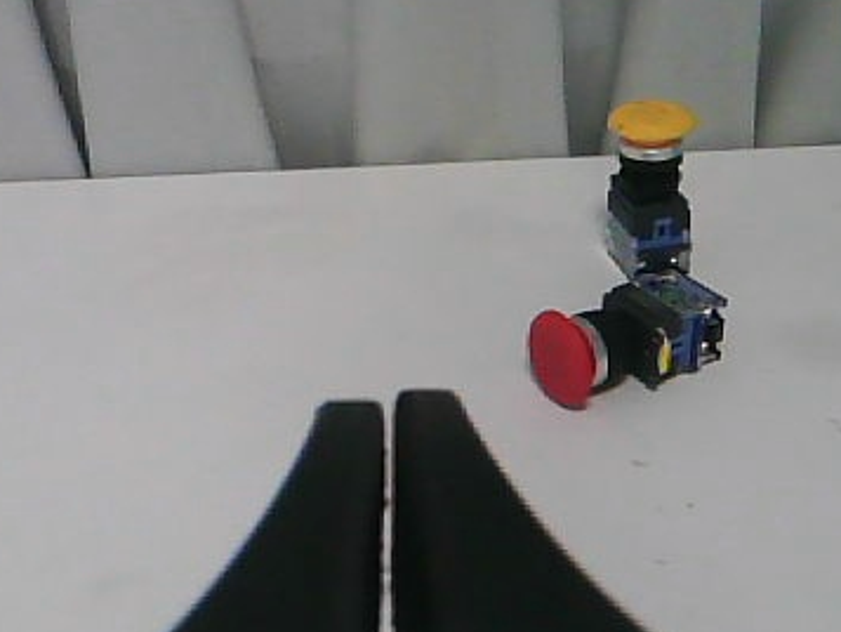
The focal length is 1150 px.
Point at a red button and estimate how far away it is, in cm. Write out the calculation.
Pixel: (561, 350)
Opposite edges: (561, 314), (561, 404)
Apparent span = 404 − 314 = 90 px
True span ≈ 3.6 cm
Depth = focal length × true span / apparent span = 1150 × 3.6 / 90 = 46.0 cm
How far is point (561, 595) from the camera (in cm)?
8.1
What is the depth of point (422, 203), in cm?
63.5
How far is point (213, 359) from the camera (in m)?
0.514
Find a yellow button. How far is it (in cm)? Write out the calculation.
Pixel: (644, 121)
Opposite edges: (608, 123), (696, 123)
Apparent span = 696 − 608 = 88 px
True span ≈ 3.9 cm
Depth = focal length × true span / apparent span = 1150 × 3.9 / 88 = 51.0 cm
